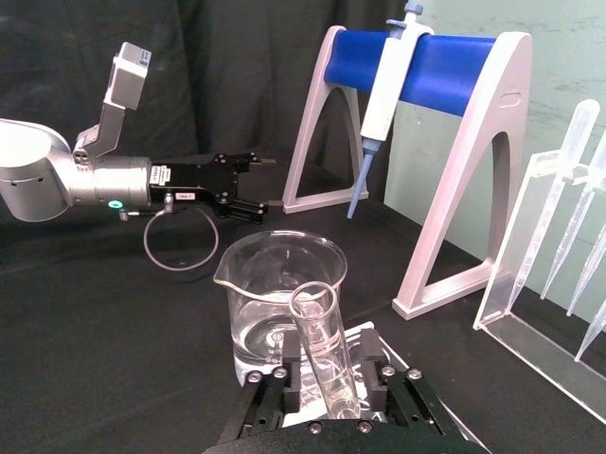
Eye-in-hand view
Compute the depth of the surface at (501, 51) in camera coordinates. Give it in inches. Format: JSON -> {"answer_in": 11.9}
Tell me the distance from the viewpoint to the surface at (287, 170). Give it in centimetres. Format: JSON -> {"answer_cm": 78.1}
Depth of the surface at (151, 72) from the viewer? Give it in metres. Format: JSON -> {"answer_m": 0.722}
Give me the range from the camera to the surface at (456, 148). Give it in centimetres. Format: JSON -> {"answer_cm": 33.5}
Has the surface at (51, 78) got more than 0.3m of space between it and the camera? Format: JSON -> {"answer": true}
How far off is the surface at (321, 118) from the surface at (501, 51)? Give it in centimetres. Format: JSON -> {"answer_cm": 62.6}
